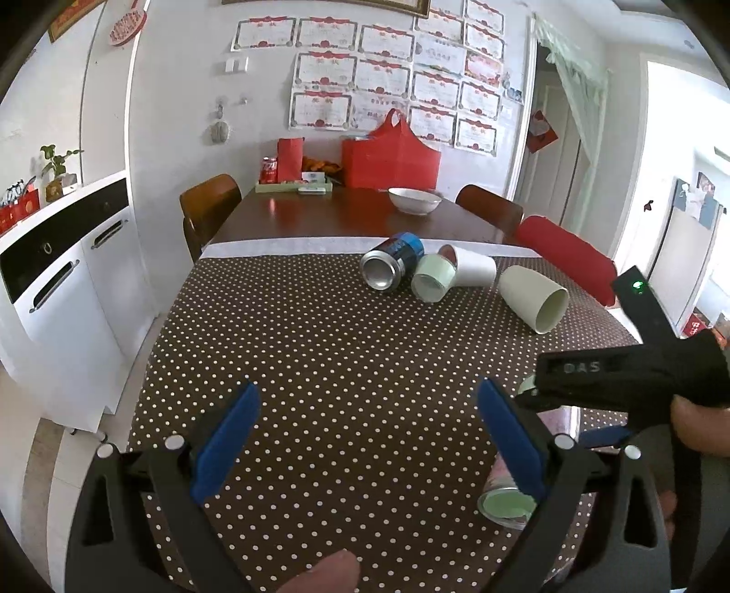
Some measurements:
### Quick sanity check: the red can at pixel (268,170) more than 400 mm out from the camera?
Yes.

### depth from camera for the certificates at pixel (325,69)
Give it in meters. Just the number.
0.930

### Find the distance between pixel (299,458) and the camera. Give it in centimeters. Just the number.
20.0

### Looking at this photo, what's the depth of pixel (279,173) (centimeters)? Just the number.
103.9

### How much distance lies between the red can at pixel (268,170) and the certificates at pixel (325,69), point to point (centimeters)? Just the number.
57.3

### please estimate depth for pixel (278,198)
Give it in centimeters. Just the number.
86.6

